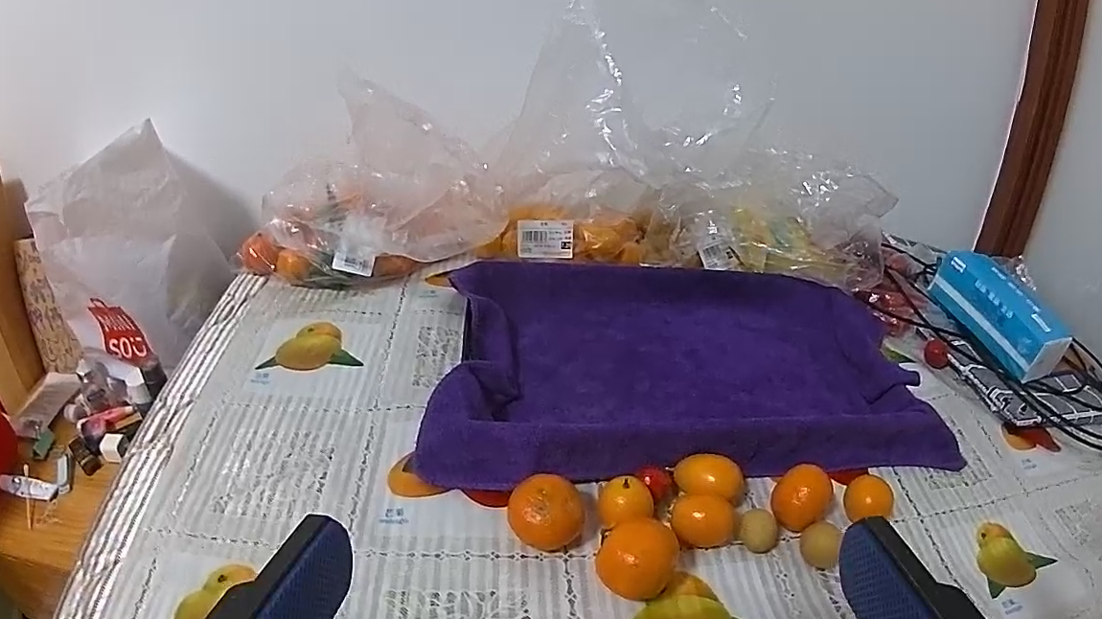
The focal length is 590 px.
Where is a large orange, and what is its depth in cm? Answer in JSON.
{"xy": [546, 515], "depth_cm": 30.3}
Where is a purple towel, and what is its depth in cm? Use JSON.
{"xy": [588, 373], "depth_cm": 44.4}
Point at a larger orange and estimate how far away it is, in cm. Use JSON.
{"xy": [801, 498], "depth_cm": 32.5}
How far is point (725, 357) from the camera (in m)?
0.480
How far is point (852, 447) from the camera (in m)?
0.383
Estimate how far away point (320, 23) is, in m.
0.507
